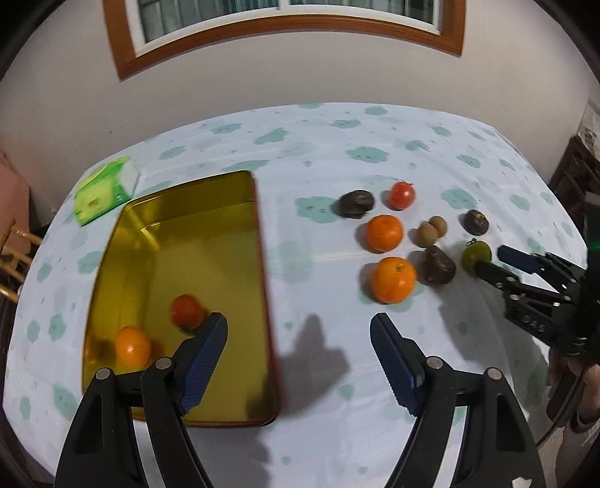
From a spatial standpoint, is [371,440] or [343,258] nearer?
[371,440]

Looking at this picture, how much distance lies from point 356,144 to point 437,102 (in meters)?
0.889

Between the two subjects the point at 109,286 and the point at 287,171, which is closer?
the point at 109,286

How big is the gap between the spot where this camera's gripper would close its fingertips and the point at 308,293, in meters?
0.075

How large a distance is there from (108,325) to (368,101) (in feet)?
3.630

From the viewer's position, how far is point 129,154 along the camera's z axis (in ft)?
1.391

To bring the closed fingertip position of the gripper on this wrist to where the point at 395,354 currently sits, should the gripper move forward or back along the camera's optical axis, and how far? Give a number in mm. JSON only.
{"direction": "back", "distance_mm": 50}

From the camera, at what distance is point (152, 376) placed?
61 millimetres

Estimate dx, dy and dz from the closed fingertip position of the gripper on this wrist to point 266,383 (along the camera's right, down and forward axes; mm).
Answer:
(-25, 66, 31)

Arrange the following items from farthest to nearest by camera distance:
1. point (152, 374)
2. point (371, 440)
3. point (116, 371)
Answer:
1. point (116, 371)
2. point (371, 440)
3. point (152, 374)

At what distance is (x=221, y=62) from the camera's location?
648mm

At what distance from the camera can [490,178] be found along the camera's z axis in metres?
0.305

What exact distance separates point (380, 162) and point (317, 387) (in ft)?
1.020

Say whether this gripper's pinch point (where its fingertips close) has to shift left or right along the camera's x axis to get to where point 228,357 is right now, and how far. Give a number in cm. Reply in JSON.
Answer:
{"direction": "left", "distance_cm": 5.8}

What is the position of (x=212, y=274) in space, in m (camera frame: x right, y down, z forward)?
(-0.086, 0.020, 0.221)

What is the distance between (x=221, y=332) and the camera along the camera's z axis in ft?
0.330

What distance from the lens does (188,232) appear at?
9.99 inches

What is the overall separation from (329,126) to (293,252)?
0.300 m

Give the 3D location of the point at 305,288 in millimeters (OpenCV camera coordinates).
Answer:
(6, 30, 208)

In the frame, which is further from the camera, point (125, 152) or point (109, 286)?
point (125, 152)

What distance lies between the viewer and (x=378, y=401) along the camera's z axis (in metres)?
0.147

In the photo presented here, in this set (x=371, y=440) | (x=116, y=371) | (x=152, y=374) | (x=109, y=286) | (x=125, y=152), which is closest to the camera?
(x=152, y=374)

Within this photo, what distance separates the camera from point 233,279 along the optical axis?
21.7cm

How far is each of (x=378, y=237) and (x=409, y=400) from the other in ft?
0.540

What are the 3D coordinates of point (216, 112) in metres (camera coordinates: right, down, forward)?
(-0.359, -0.629, 0.831)

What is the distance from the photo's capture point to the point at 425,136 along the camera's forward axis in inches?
14.86

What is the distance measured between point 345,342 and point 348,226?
0.411 feet
